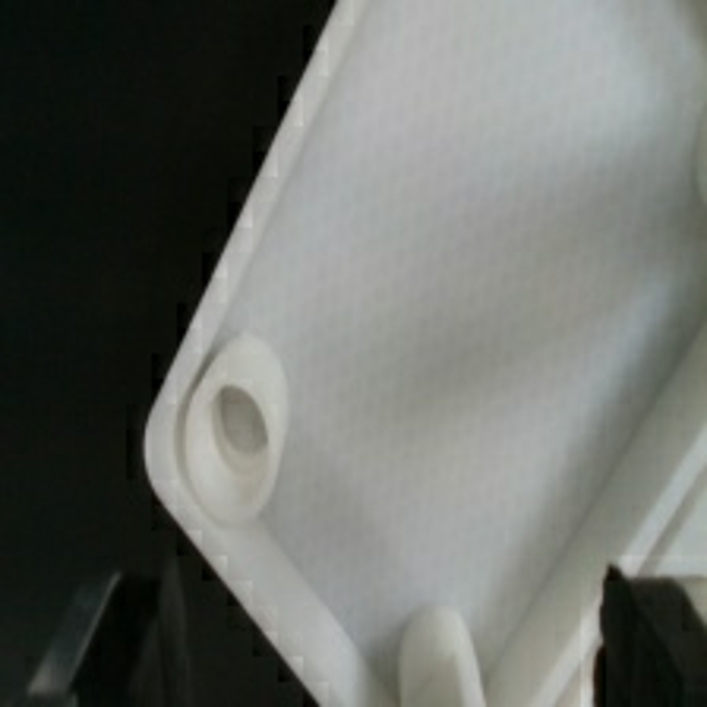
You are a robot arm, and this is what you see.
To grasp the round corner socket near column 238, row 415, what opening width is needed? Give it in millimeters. 35
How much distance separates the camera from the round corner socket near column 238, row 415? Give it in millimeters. 198
